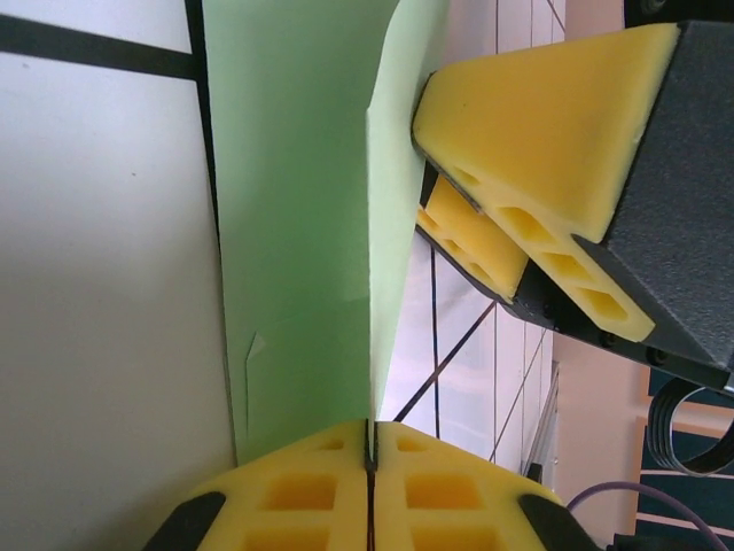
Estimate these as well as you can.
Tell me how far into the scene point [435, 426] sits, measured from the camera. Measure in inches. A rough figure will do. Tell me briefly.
The camera is 7 inches from point [435, 426].
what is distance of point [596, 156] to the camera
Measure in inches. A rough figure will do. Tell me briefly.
That's 3 inches.
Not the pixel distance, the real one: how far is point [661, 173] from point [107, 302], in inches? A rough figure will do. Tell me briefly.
~3 inches
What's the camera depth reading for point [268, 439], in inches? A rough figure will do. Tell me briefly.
Estimated at 4 inches.
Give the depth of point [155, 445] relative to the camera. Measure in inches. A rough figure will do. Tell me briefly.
Estimated at 3 inches.
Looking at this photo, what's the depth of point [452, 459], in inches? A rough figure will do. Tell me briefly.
Somewhere near 3 inches.
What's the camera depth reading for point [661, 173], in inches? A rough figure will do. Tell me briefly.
Estimated at 3 inches.
